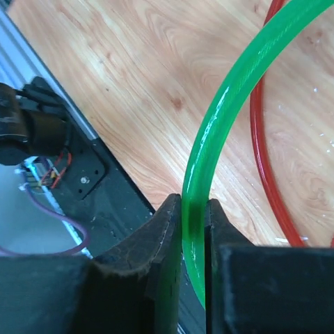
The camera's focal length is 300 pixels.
What depth would a depth sensor at the camera report for the spot at pixel (325, 186)? Round it. -> 29 cm.
How far away from the viewer does the spot at pixel (25, 29) sit? Round it. -> 51 cm.
Guess how far the spot at pixel (202, 228) is from the lens. Round it. -> 10 cm.
the depth at the spot at pixel (74, 16)? Round it. -> 45 cm.
